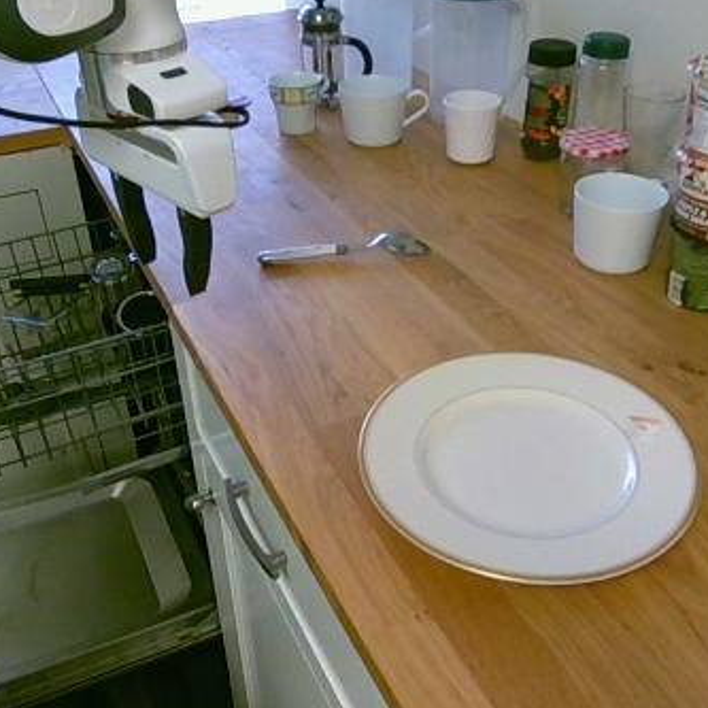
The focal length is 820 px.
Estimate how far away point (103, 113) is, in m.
0.714
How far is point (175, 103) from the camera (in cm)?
61.7
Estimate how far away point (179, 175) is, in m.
0.659
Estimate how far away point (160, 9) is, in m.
0.627
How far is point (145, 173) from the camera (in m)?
0.700
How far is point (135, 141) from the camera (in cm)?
69.7
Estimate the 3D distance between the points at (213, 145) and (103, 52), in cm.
11.1
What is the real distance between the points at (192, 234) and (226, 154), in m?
0.089
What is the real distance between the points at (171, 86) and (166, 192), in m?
0.095
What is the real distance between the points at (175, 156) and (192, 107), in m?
0.050
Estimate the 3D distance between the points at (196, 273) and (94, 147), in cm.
15.4
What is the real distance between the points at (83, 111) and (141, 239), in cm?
12.6
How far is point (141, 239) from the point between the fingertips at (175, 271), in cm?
4.7
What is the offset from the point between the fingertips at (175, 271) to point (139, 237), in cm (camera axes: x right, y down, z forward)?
-3.6, -3.3, 0.4
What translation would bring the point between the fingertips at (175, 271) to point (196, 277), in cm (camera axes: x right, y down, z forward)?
3.1, 0.8, -4.2
